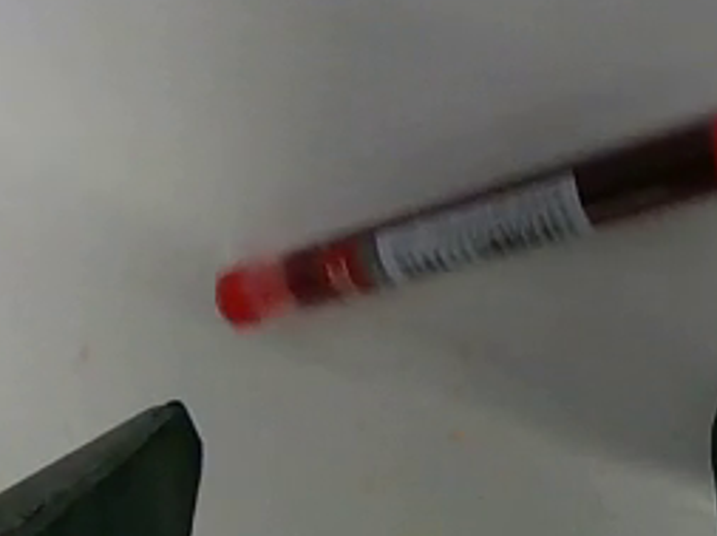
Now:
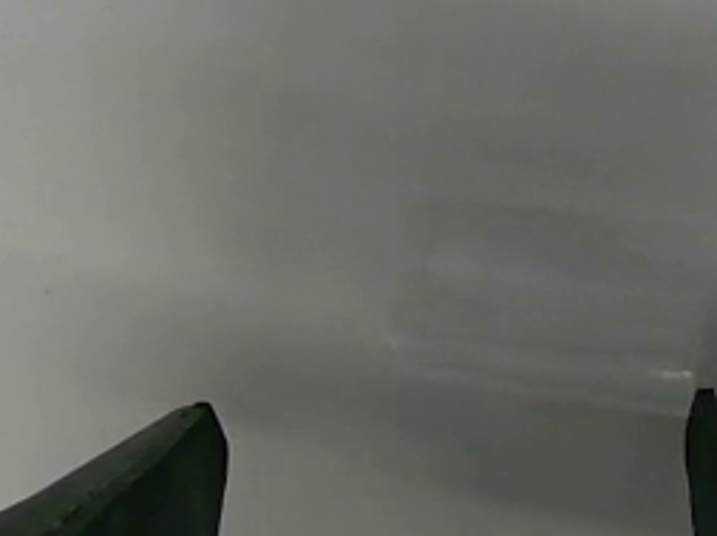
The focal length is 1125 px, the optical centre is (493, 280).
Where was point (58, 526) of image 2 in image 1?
on the gripper
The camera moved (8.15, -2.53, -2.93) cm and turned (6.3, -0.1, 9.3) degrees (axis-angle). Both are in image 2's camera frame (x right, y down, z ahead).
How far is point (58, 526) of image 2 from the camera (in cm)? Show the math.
Match in image 1: it moves with the camera, so can't triangulate
Depth: about 10.0 cm
